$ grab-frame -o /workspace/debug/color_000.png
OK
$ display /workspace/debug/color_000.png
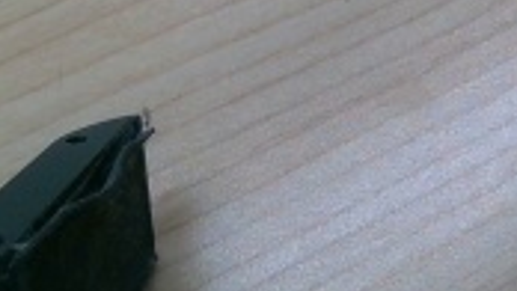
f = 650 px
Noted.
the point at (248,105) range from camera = 14.5 cm
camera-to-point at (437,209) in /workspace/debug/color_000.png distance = 12.9 cm
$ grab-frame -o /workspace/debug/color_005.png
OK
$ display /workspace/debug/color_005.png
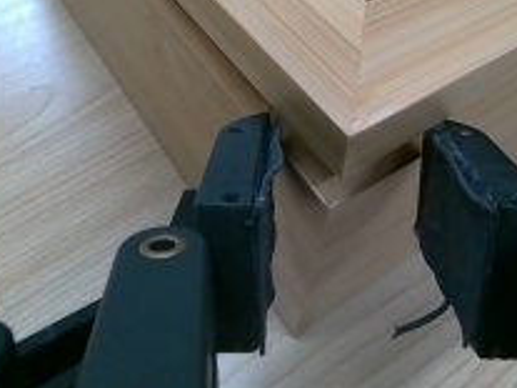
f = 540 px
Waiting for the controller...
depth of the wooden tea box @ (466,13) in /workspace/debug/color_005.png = 9.5 cm
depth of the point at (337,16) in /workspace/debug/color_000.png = 15.3 cm
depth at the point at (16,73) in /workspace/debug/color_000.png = 15.6 cm
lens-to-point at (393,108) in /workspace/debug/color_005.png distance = 8.3 cm
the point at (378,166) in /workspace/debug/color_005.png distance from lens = 9.2 cm
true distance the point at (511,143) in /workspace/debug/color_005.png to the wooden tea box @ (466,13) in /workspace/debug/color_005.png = 6.5 cm
